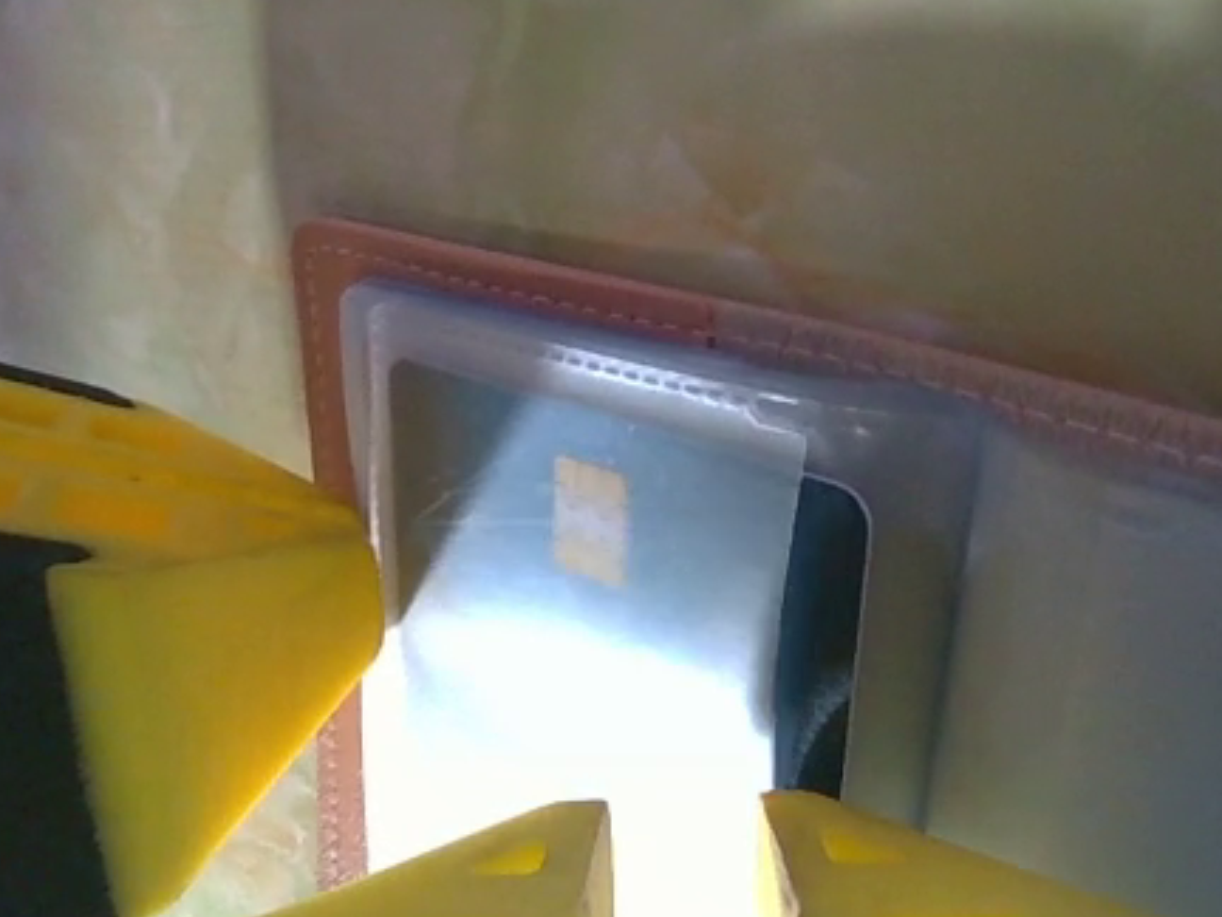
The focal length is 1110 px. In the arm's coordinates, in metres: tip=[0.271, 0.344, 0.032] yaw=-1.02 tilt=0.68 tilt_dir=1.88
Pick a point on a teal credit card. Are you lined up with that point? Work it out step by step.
Teal credit card: at (575, 558)
Going straight down, the gripper lands at: (784, 762)
Error right in the image ≈ -0.024 m
Error up in the image ≈ 0.016 m
Image right, in the arm's axes = (cos(yaw), sin(yaw)) = (cos(-1.02), sin(-1.02)) = (0.523, -0.852)
Image up, in the arm's axes = (-sin(yaw), cos(yaw)) = (0.852, 0.523)
Move = error right × image right + error up × image up = -0.024 × (0.523, -0.852) + 0.016 × (0.852, 0.523) = (0.001, 0.029) m
New position = tip + move = (0.271, 0.344) + (0.001, 0.029) = (0.272, 0.373) m
Distance to move = √(0.001² + 0.029²) = 0.029 m
Lined up (within 0.02 m)? 0.029 ≥ 0.02, so no
